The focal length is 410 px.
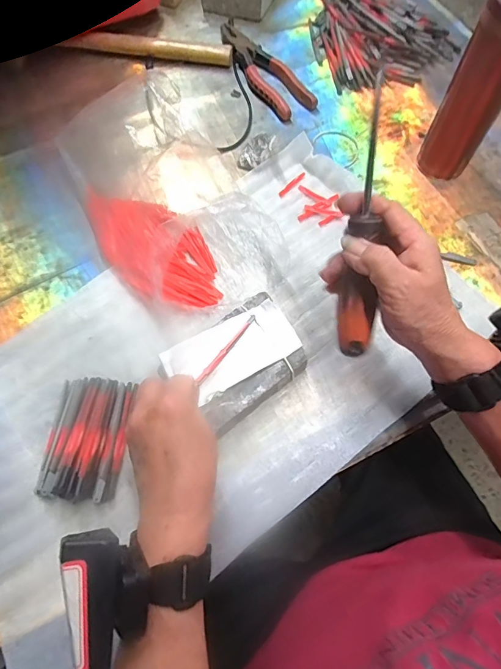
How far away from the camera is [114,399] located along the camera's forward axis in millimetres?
390

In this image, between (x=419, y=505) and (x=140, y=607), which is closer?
(x=140, y=607)

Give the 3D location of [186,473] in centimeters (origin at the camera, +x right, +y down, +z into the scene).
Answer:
(-4.2, 9.2, 27.5)

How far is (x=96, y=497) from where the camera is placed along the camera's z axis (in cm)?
35.3

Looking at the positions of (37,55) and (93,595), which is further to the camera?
(37,55)

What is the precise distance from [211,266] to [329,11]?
1.520ft

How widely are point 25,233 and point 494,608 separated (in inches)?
21.00

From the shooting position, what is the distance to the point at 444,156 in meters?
0.491

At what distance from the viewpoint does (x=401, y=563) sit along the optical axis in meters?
0.326

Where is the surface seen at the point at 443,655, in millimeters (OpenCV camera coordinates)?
(93, 156, 201)

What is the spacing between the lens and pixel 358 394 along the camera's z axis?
398 mm

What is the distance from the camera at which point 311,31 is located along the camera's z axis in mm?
619

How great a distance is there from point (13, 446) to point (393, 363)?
1.197 feet

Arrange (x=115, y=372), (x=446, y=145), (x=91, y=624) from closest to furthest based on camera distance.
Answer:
(x=91, y=624) → (x=115, y=372) → (x=446, y=145)

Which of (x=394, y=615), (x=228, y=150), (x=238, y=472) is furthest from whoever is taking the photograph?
(x=228, y=150)

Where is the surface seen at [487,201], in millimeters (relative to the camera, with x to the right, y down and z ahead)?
(284, -159, 495)

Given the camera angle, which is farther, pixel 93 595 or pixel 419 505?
pixel 419 505

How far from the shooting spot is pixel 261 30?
623 mm

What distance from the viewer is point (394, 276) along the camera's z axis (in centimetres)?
27.5

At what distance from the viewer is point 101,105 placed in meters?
0.446

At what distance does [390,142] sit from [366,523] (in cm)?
45.7

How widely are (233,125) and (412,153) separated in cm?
23.5

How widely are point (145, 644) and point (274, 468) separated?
6.39 inches
